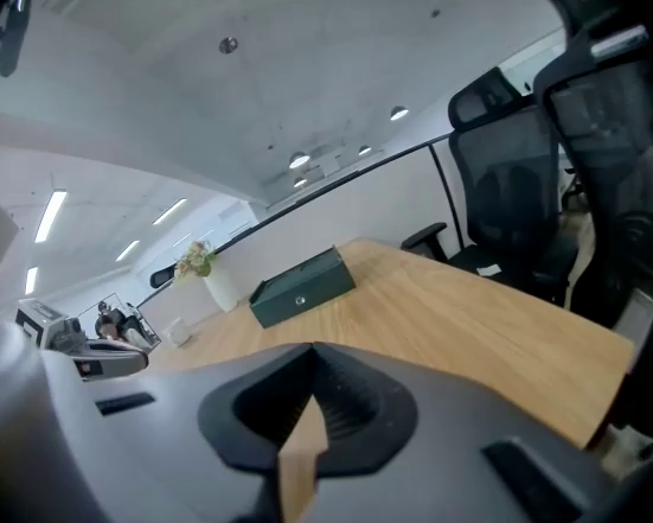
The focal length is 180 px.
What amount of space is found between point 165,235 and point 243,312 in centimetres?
589.4

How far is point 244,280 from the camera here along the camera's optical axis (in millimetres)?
744

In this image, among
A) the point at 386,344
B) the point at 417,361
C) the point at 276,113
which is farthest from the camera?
the point at 276,113

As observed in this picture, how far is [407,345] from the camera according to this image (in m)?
0.200

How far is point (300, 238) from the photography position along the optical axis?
74.5 centimetres

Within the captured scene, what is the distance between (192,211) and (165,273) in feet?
14.011

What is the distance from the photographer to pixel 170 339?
51.7 centimetres

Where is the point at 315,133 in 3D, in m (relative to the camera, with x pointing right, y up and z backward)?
(-0.252, 3.614, -4.347)

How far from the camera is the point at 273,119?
9.906ft

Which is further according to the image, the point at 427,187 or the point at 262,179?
the point at 262,179

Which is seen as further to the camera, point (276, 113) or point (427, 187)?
point (276, 113)

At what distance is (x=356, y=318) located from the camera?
0.979 ft

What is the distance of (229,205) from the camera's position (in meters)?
4.506

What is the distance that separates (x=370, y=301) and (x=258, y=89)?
3.670 meters

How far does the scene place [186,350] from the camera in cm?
47.7

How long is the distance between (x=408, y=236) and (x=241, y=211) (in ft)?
16.195

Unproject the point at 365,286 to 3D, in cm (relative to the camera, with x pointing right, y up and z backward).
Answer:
(8.4, -5.4, -37.9)

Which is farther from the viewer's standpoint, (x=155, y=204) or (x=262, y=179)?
(x=262, y=179)

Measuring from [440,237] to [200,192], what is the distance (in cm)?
527.8

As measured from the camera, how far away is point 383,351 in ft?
0.690

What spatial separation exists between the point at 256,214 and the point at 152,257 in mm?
3690

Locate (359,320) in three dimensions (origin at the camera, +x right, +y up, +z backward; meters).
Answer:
(0.055, -0.098, -0.287)

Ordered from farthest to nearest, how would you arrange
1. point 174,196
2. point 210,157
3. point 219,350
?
point 174,196 → point 210,157 → point 219,350
